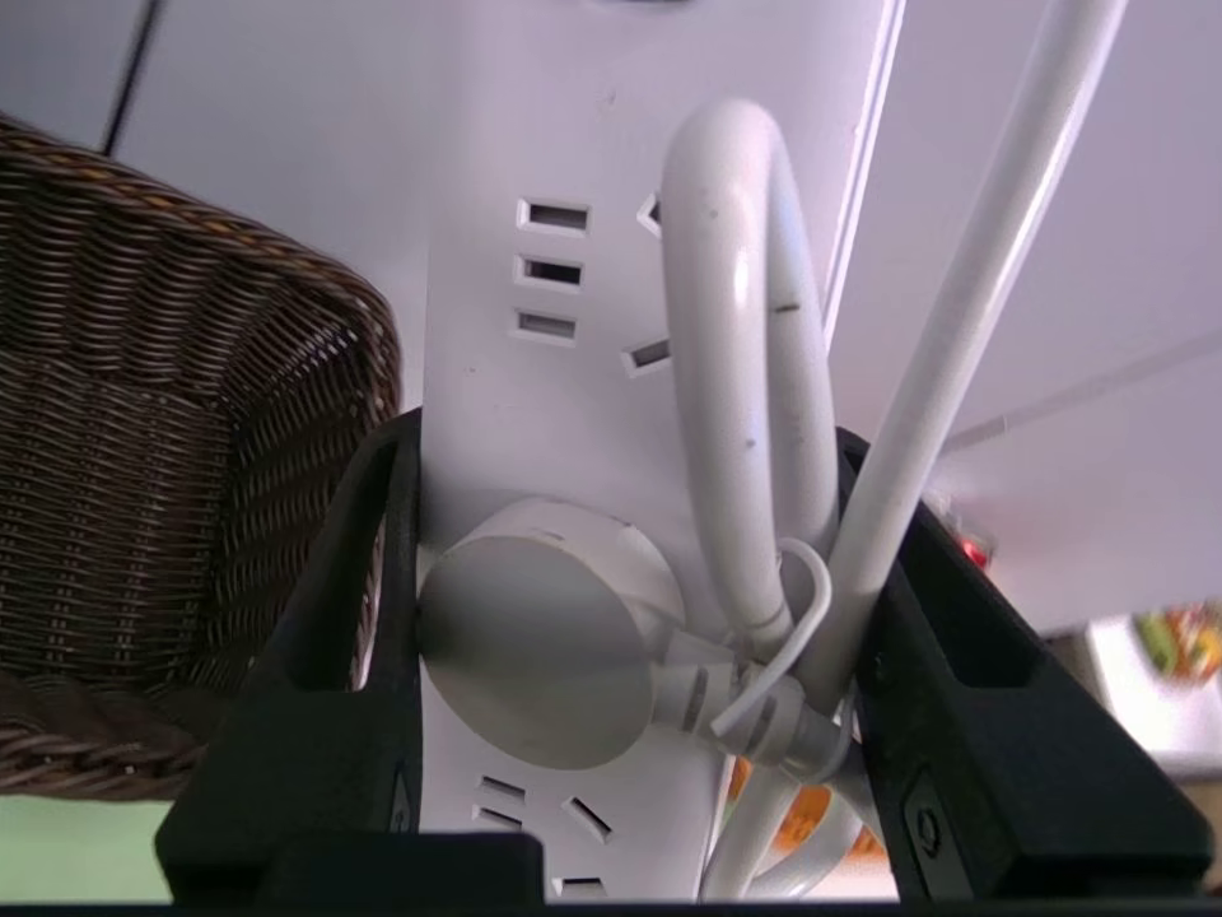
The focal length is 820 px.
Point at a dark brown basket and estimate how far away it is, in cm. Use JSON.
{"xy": [71, 373], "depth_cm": 34.7}
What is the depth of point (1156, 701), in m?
0.94
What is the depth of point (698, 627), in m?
0.11
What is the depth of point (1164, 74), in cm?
26.6
